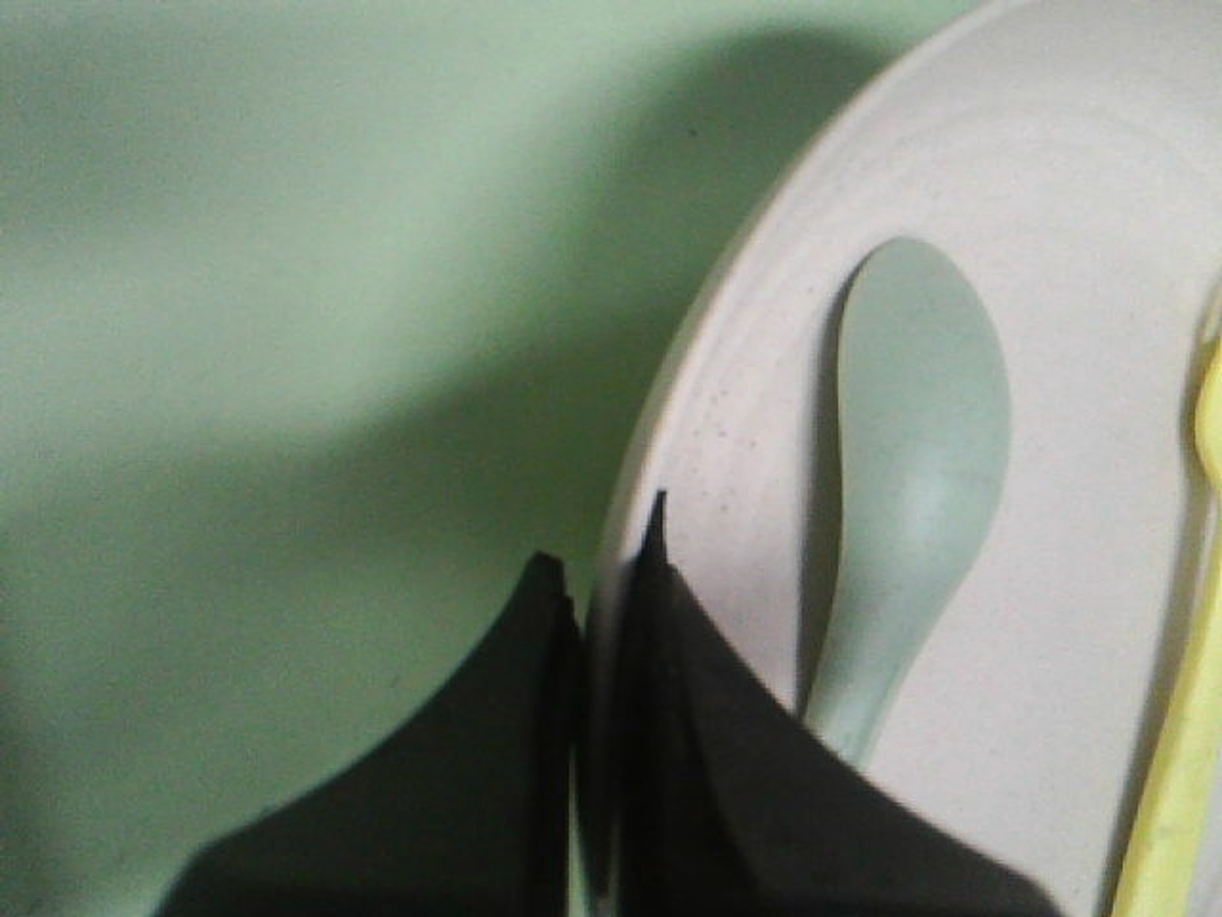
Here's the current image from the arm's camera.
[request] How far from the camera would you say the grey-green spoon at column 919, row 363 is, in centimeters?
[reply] Approximately 16.7 cm.
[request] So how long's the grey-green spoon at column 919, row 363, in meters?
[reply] Approximately 0.079 m.
